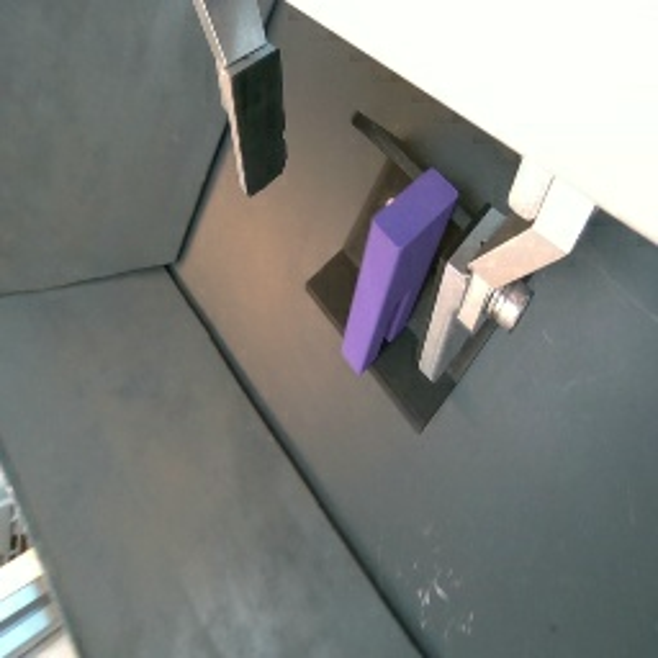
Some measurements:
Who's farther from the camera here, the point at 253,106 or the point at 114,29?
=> The point at 114,29
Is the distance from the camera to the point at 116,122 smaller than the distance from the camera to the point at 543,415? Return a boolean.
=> False
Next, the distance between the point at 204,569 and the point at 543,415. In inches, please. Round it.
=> 11 in
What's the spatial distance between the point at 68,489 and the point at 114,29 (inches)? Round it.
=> 12 in
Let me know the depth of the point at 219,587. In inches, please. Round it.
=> 13 in
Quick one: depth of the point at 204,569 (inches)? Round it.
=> 13 in
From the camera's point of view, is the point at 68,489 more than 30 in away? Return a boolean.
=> False
